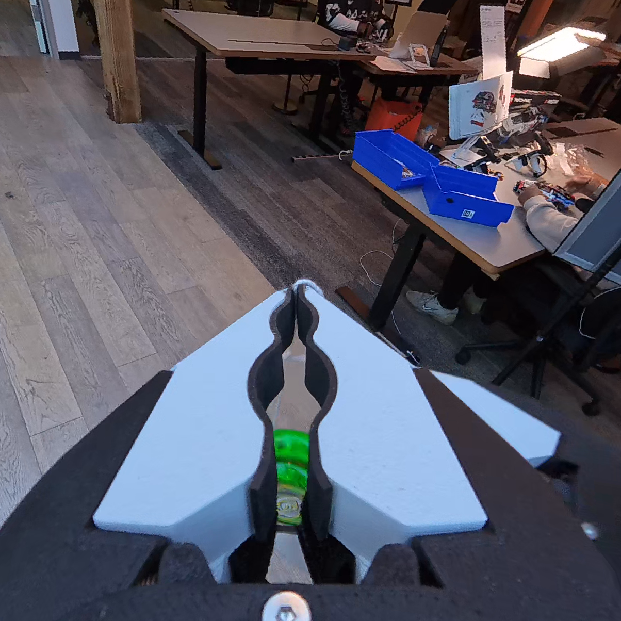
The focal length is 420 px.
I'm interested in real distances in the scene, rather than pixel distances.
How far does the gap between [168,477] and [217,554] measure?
0.61 inches

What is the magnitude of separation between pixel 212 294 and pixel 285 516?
5.498 ft

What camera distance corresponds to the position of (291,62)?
268.0cm

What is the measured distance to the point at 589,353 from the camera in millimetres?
1572

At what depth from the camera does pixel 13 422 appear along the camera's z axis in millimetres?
1337

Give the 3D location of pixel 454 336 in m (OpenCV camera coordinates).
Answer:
(0.732, 0.147, 2.146)

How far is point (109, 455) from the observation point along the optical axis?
0.241ft

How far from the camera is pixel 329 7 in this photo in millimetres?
3504

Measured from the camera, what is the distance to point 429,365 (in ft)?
6.43

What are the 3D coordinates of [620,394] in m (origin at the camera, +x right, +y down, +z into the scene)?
(1.547, 0.434, 2.108)

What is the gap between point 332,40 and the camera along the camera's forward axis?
3008 millimetres

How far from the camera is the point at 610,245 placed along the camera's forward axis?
1132 millimetres

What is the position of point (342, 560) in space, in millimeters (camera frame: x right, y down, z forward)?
(11, 87, 139)

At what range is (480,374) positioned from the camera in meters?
1.99
